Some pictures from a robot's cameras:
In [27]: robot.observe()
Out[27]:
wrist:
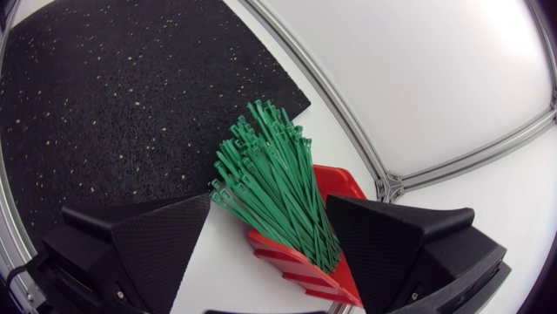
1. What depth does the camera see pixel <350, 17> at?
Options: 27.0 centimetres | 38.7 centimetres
38.7 centimetres
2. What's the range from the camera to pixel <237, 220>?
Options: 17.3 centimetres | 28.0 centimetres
28.0 centimetres
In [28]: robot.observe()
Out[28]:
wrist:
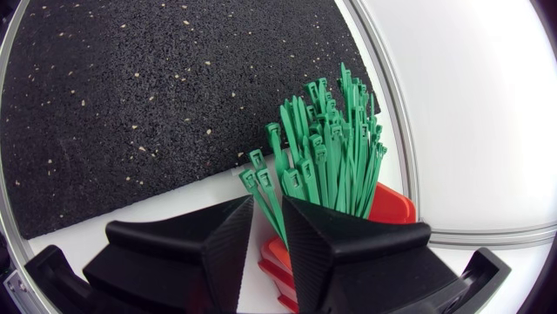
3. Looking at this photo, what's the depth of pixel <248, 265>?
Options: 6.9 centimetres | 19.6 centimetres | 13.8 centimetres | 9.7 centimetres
19.6 centimetres
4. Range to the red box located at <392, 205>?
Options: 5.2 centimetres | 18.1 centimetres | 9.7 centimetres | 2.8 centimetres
18.1 centimetres
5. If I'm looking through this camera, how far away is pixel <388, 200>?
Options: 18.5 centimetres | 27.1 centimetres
18.5 centimetres
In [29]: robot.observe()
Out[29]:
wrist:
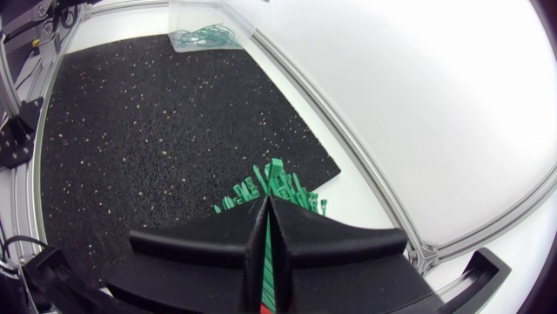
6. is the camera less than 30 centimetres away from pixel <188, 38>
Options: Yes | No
No
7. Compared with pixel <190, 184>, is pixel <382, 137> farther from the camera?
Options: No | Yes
Yes
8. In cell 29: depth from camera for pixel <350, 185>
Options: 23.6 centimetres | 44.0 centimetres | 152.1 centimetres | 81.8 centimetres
44.0 centimetres
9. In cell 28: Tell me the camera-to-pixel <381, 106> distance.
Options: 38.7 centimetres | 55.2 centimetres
38.7 centimetres
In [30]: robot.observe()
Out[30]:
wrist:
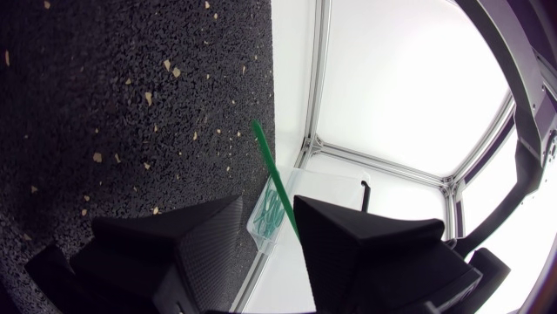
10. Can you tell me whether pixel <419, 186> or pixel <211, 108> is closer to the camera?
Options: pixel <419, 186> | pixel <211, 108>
pixel <211, 108>
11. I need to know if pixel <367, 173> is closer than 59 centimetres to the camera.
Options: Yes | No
No
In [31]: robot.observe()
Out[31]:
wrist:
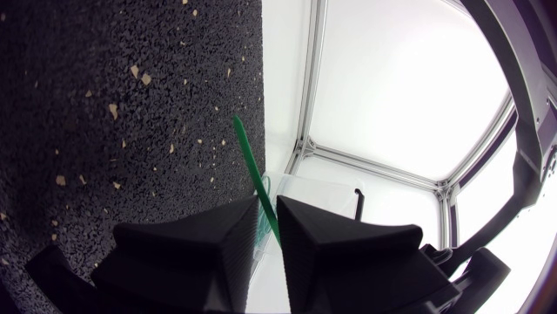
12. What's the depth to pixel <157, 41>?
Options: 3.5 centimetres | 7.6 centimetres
7.6 centimetres
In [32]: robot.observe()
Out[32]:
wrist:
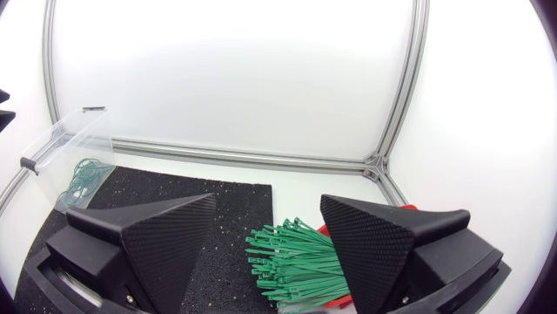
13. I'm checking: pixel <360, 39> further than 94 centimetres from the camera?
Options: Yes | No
No
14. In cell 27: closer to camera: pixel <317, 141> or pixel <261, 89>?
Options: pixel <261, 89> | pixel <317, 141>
pixel <261, 89>
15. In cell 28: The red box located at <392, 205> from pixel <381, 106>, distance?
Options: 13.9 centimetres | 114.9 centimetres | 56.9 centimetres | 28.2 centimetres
28.2 centimetres
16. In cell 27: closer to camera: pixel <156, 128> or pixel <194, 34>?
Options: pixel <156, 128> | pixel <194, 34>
pixel <156, 128>
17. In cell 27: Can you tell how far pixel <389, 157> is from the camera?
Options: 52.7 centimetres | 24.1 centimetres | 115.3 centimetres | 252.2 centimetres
52.7 centimetres
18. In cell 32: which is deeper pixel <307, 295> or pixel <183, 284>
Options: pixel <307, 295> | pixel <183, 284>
pixel <307, 295>
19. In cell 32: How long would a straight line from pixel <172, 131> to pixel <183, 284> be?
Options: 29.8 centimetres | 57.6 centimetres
57.6 centimetres
